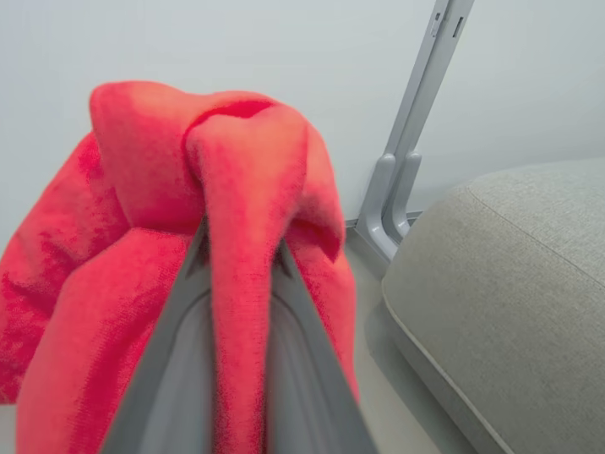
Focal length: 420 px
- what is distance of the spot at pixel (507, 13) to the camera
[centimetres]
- 76.8 cm
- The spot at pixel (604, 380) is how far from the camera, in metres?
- 0.436 m
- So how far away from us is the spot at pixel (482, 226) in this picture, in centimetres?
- 54.3 cm
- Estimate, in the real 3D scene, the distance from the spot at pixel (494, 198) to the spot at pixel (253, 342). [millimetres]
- 547 mm
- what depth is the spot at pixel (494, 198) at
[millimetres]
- 559 mm
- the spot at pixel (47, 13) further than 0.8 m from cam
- nope
